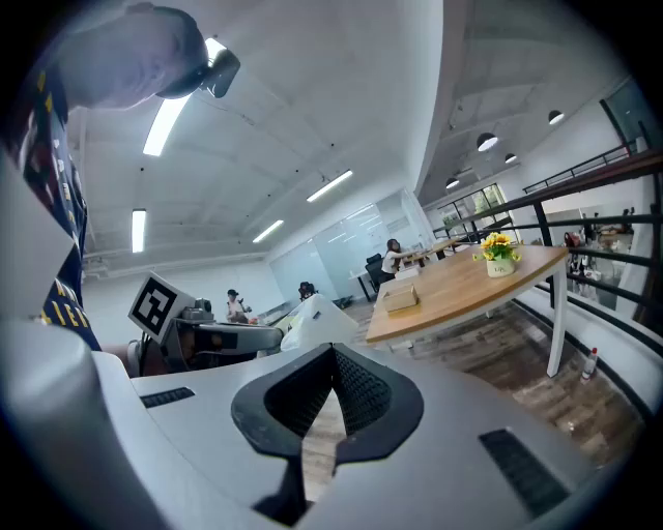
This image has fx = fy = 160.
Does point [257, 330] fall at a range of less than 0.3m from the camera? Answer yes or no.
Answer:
yes
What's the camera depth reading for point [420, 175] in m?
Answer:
2.6
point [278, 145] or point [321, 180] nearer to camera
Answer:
point [278, 145]
